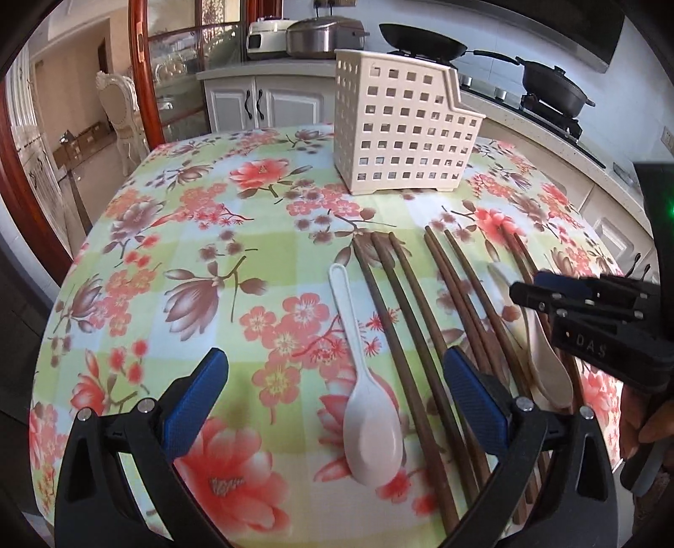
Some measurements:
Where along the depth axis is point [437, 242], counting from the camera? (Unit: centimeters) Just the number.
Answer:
22.3
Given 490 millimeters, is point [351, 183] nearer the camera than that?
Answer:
Yes.
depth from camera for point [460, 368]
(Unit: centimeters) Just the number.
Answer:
9.4
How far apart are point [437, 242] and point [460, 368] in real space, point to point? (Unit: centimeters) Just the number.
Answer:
15.2
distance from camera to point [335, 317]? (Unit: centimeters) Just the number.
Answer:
17.5
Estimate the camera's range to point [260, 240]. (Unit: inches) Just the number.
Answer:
8.6
